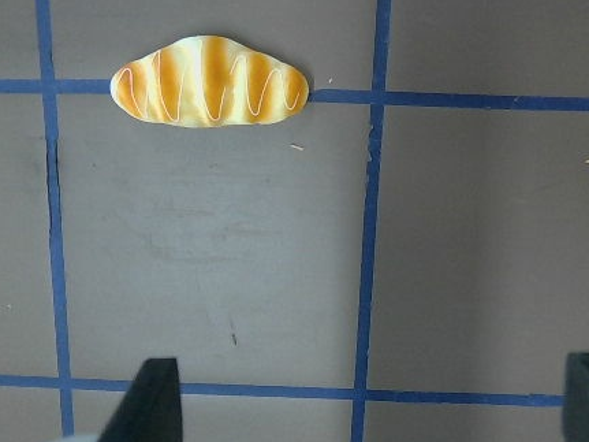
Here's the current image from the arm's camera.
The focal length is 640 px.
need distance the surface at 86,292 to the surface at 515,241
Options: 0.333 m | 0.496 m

0.333 m

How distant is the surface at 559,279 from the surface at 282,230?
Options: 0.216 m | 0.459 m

0.216 m

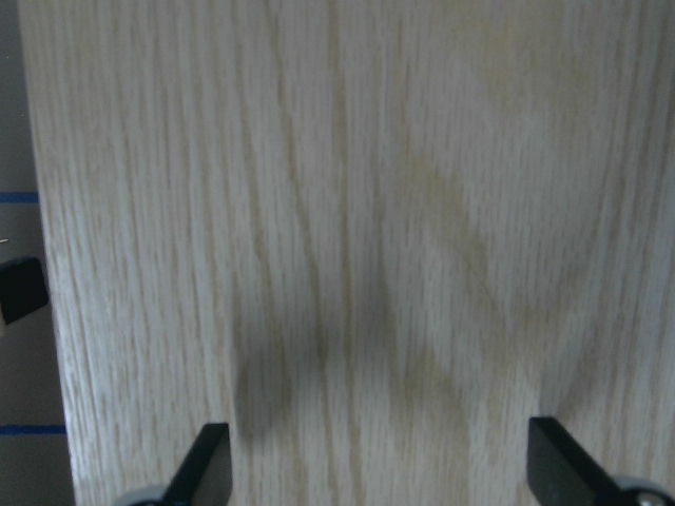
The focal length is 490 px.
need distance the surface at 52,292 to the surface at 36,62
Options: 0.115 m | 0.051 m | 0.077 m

0.077 m

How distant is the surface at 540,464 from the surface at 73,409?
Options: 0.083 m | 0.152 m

0.152 m

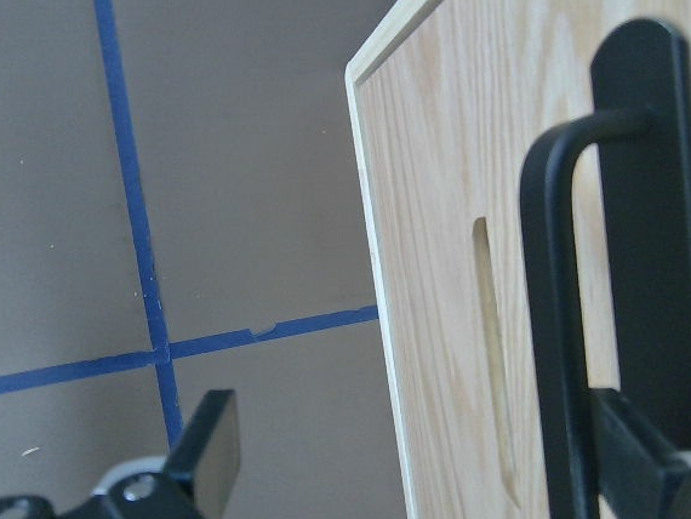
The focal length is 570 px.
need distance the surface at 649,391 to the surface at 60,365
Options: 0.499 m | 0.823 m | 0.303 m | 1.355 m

0.303 m

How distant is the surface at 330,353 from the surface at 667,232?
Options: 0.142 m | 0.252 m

0.252 m

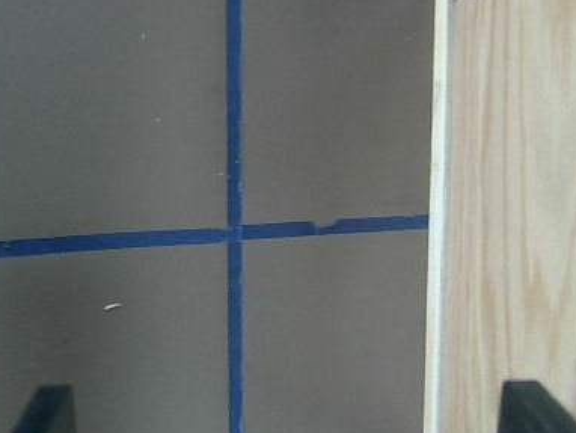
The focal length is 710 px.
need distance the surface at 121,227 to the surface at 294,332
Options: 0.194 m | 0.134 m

0.134 m

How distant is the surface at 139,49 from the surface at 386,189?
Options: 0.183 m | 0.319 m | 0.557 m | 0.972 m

0.183 m

